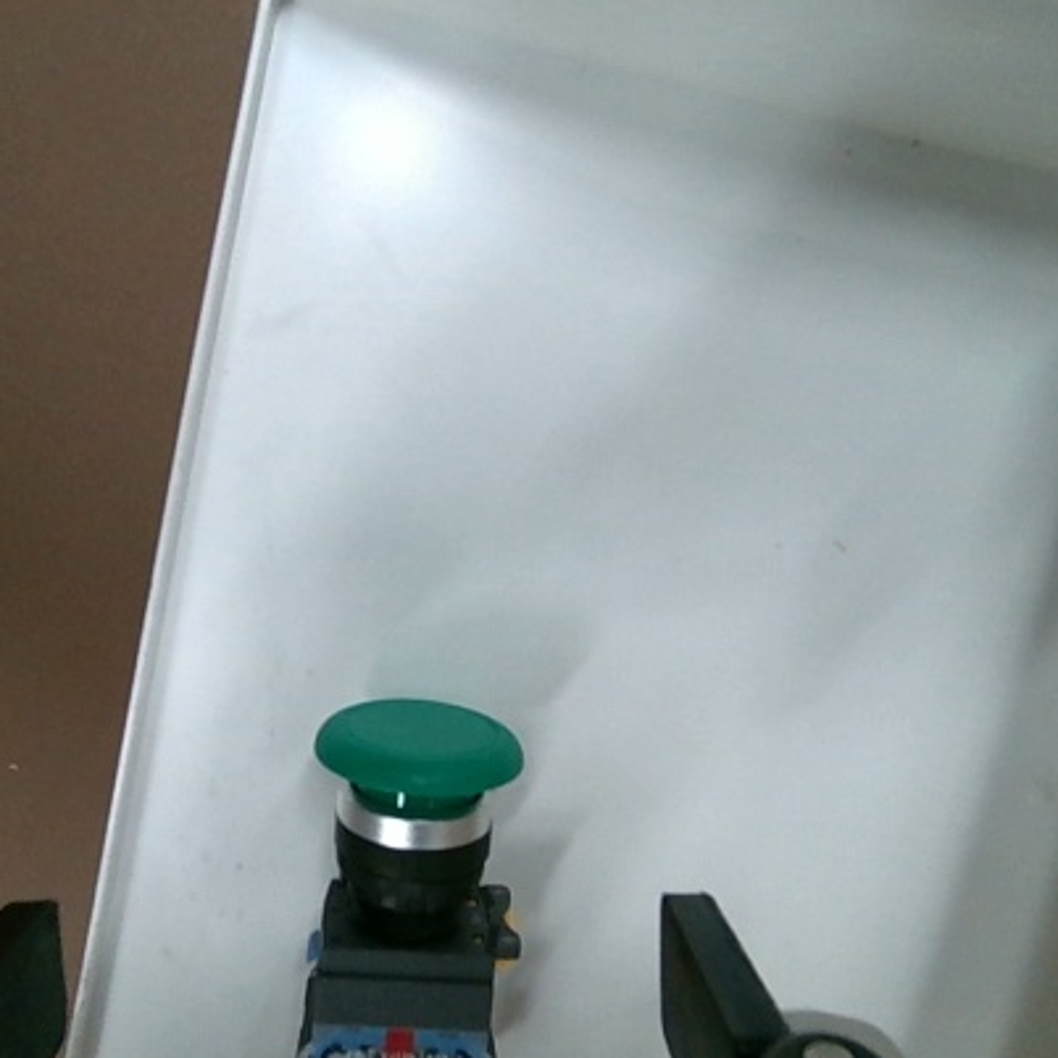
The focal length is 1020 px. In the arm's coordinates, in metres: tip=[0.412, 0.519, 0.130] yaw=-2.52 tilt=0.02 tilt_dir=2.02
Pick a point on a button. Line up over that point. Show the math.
Button: at (409, 922)
Going straight down, the gripper lands at: (365, 869)
Offset right in the picture: about 0.008 m
Offset up in the picture: about -0.012 m
Picture right, in the arm's axes = (cos(yaw), sin(yaw)) = (cos(-2.52), sin(-2.52)) = (-0.813, -0.582)
Picture up, in the arm's axes = (-sin(yaw), cos(yaw)) = (0.582, -0.813)
Move = offset right * picture right + offset up * picture up = 0.008 * (-0.813, -0.582) + (-0.012) * (0.582, -0.813) = (-0.013, 0.005) m
Goal = tip + move = (0.412, 0.519) + (-0.013, 0.005) = (0.399, 0.524) m
Length of the move = sqrt((-0.013)^2 + 0.005^2) = 0.014 m
Lined up before the move (within 0.02 m)? 0.014 < 0.02, so yes
